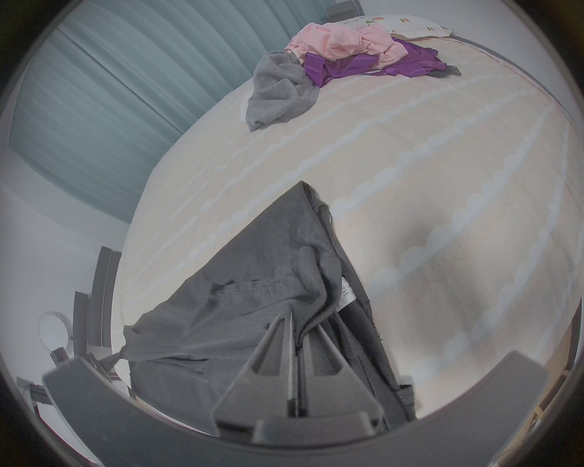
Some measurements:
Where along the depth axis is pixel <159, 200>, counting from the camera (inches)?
18.2
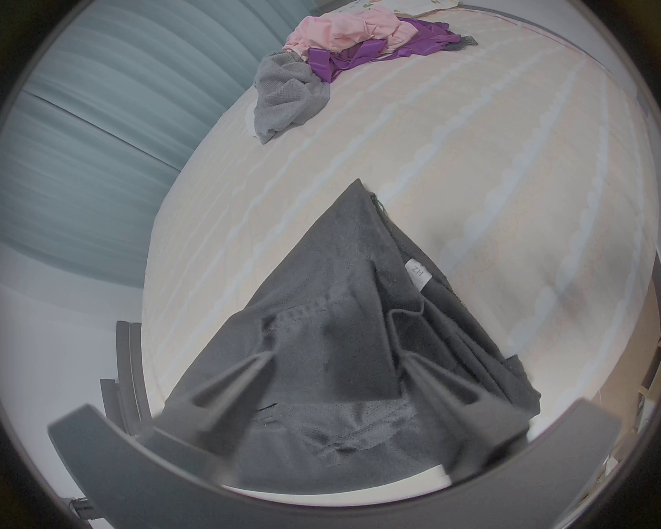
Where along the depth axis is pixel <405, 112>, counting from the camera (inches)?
6.3
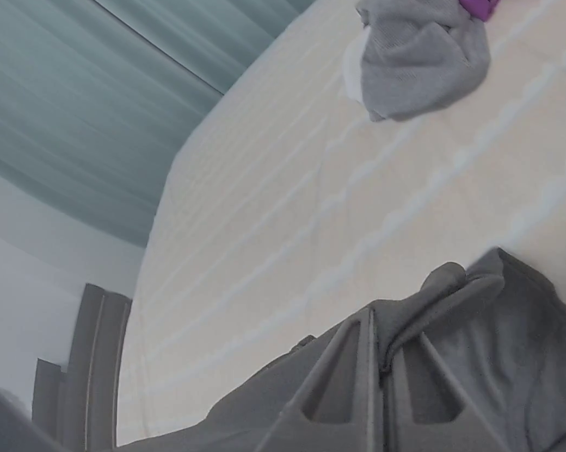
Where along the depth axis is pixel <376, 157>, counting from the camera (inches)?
11.1
